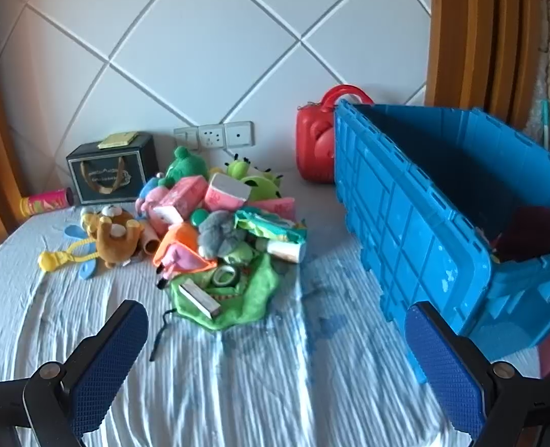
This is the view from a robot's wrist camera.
How far is the spot at (x=113, y=290) from where the picture was taken? Give it in cm. Digits only.
61.6
Checking: how far is the spot at (x=167, y=414) from my camera right now? Give it in cm. Digits only.
40.0
Order the spot at (x=435, y=74) and the spot at (x=421, y=398) by distance to the camera: which is closest?
spot at (x=421, y=398)
Say the depth of the spot at (x=192, y=295). Give it in cm. Digits only.
58.1
How far away does the spot at (x=63, y=112) sit from the point where this was shot? Give it in cm. Digits only.
83.3
